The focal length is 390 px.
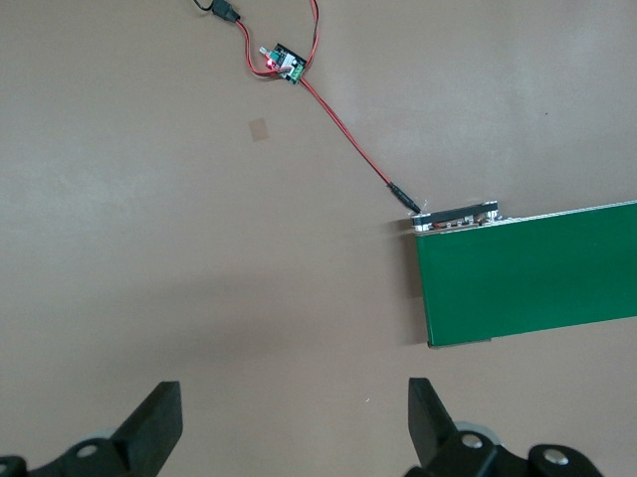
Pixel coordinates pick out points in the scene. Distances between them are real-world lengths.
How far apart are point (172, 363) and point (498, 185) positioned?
55.4 centimetres

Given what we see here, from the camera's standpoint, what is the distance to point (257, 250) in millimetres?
569

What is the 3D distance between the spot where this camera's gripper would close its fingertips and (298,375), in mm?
451

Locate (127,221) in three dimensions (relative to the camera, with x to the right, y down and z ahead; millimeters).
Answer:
(-287, -32, 567)

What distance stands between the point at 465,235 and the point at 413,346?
0.196m

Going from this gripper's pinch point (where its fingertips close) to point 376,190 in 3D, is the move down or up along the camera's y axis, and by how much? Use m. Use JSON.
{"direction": "up", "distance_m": 0.137}

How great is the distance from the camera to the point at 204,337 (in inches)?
23.13

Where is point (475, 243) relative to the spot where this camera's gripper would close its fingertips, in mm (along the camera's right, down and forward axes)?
(206, -61, 325)

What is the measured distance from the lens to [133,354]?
1.949 ft

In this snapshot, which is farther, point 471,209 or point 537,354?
point 537,354

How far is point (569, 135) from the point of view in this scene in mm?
536

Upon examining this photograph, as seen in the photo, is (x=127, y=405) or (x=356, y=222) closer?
(x=356, y=222)

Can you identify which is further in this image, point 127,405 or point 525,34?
point 127,405

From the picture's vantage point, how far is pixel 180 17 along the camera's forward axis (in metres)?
0.527

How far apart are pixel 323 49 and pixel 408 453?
620 mm

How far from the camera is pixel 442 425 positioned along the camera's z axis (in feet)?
0.378

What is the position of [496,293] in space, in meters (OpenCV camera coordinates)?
(0.225, 0.066, 0.496)

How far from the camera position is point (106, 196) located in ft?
1.847

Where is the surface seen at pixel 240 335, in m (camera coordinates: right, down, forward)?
(-0.124, 0.141, 0.586)

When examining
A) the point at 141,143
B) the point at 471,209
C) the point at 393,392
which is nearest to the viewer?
the point at 471,209

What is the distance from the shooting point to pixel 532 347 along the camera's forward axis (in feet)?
1.895

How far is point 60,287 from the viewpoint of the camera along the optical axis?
583 millimetres

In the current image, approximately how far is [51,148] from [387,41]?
504 mm

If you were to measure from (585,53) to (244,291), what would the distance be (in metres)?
0.582

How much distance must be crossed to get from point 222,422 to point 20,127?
53.2 centimetres

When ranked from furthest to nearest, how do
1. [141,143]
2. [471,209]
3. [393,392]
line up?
[393,392] → [141,143] → [471,209]

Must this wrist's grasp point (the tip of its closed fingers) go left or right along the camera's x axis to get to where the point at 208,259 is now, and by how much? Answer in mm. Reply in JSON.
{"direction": "left", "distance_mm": 158}
